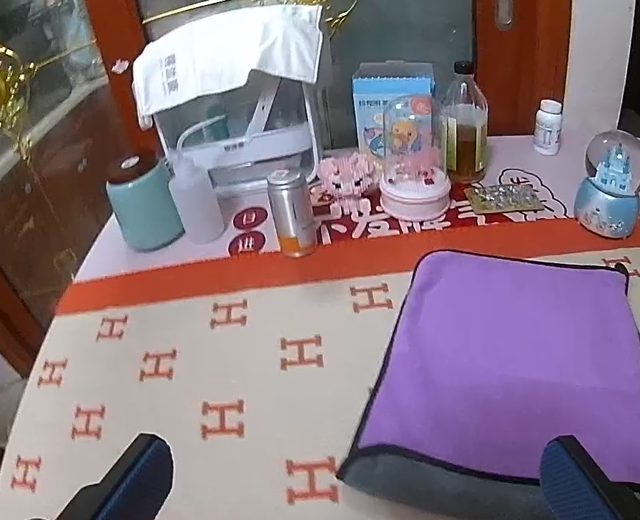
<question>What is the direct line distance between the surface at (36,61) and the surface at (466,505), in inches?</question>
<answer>~42.7 inches.</answer>
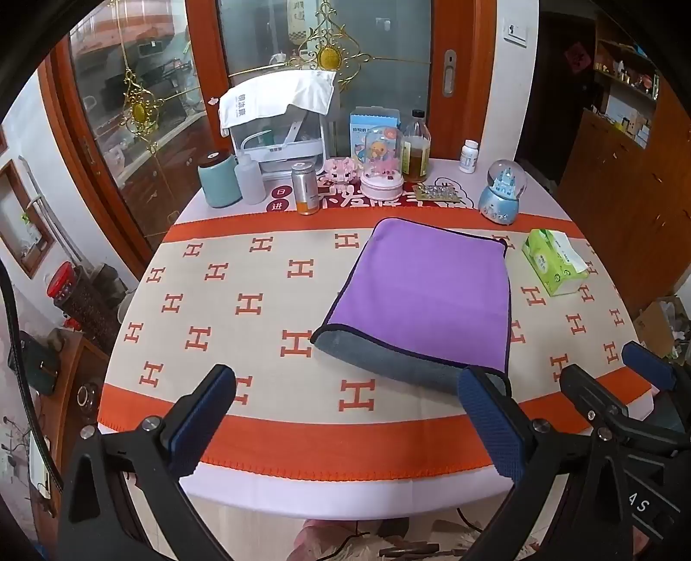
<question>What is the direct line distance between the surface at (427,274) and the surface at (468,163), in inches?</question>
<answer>~19.9 inches.</answer>
